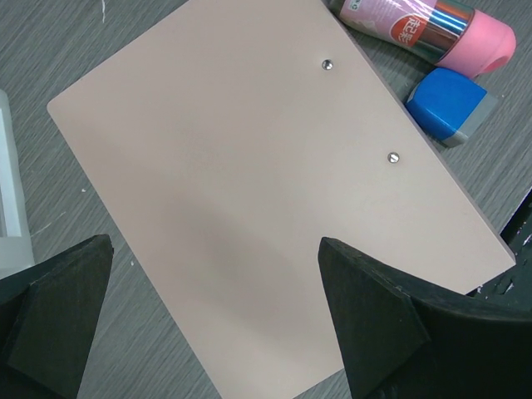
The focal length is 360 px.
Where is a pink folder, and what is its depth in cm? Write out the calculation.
Location: (233, 140)
Edge pixels: (141, 262), (398, 103)
Apparent size = √((398 - 141)² + (262 - 103)²) = 302 px
Real size ≈ 23.5 cm
Depth = focal length · real size / apparent size = 360 · 23.5 / 302 = 28.0 cm
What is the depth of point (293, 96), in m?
0.281
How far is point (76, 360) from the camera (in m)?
0.113
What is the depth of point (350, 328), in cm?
11.6
